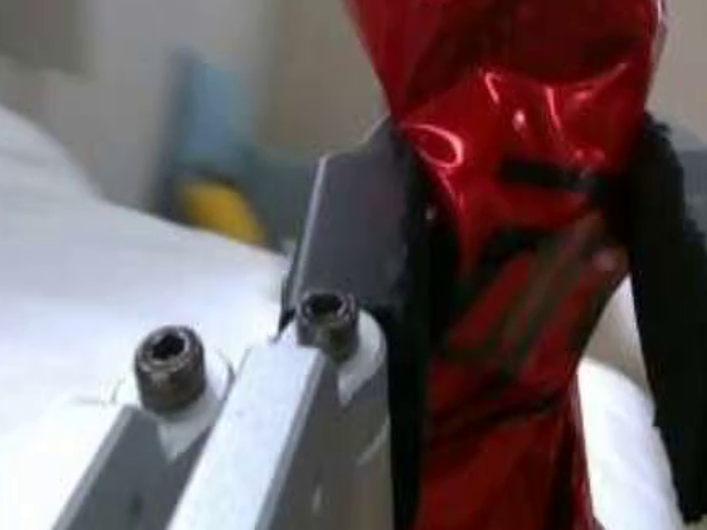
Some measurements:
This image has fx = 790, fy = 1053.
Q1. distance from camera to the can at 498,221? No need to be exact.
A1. 0.10m or so.

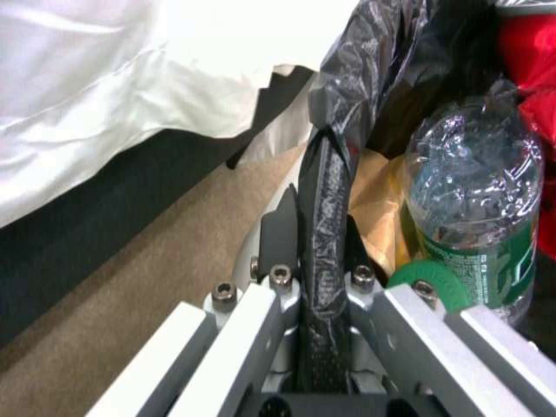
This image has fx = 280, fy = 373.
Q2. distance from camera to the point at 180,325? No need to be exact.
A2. 0.08m or so.

